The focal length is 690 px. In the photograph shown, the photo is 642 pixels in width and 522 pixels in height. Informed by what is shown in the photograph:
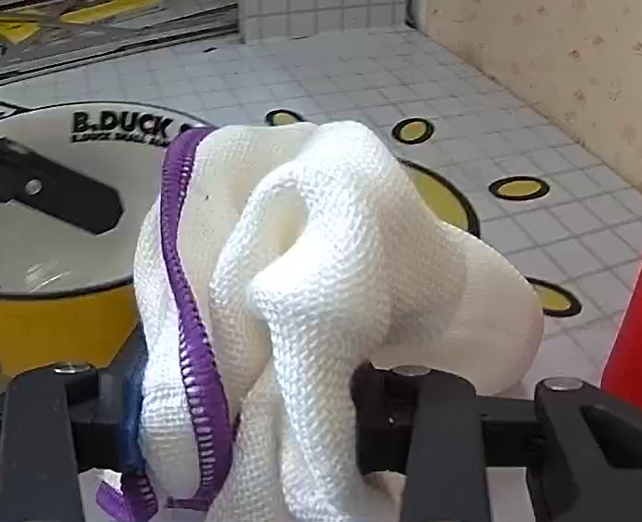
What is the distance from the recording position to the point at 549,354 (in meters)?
0.245

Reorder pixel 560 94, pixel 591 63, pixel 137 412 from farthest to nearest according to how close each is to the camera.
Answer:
1. pixel 560 94
2. pixel 591 63
3. pixel 137 412

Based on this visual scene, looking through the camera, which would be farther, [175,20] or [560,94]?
[175,20]

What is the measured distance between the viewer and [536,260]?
0.291 metres

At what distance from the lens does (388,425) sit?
9.5 cm

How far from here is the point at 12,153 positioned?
20.3cm

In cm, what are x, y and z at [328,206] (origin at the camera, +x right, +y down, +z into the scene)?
(0.1, -0.8, 10.3)

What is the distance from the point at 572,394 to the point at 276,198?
53 mm

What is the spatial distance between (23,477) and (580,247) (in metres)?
0.277

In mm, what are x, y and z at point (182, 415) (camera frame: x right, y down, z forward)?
(-19, 22, 96)

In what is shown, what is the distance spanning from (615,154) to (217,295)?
31.2cm

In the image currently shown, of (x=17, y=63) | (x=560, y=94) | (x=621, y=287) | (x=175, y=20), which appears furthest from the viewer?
(x=175, y=20)

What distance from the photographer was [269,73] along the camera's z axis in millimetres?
447

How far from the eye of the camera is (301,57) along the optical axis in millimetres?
469

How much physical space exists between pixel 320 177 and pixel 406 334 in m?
0.032

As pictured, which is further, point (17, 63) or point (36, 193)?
point (17, 63)

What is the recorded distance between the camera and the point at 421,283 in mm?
117

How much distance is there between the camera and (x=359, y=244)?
100 millimetres

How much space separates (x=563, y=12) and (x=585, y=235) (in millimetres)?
142

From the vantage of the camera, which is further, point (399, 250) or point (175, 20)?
point (175, 20)

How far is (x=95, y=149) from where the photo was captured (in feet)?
0.783

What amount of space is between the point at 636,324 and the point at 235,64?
1.144 feet

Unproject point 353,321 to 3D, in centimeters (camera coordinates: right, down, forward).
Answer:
(0.5, 0.9, 9.8)
